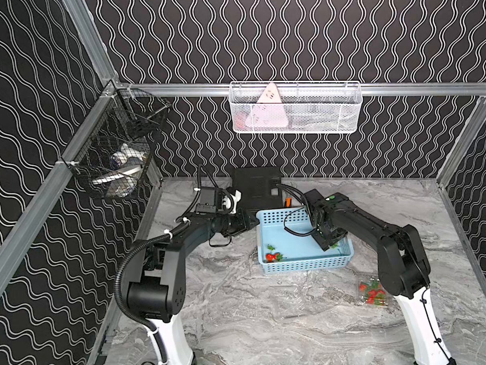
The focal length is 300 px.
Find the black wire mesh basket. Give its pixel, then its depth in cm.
(112, 160), 85.1 cm
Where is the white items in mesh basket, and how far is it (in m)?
(126, 164), 0.876 m
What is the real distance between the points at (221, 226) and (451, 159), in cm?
91.6
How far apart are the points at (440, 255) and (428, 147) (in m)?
0.421
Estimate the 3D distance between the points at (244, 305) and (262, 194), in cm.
39.9
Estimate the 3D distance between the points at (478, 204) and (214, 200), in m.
0.892
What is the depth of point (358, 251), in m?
1.017
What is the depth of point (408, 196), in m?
1.171
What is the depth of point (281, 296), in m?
0.915
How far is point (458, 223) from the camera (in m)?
1.152
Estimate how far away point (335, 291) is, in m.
0.932
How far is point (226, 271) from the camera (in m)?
0.969
